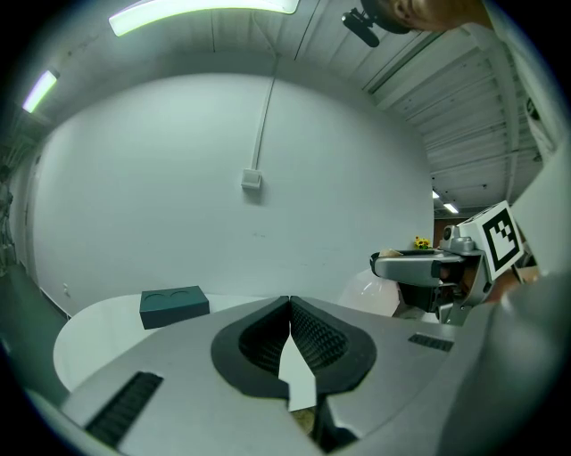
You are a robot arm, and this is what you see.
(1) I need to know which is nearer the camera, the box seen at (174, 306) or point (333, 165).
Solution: The closer one is the box seen at (174, 306).
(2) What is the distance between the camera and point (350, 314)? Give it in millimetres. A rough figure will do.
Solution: Depth: 74 mm.
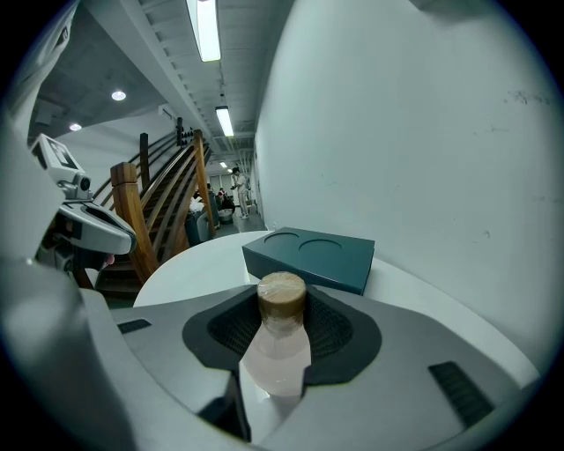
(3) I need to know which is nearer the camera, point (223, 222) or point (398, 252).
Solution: The closer one is point (398, 252).
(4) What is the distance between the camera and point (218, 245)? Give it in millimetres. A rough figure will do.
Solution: Depth: 471 mm.
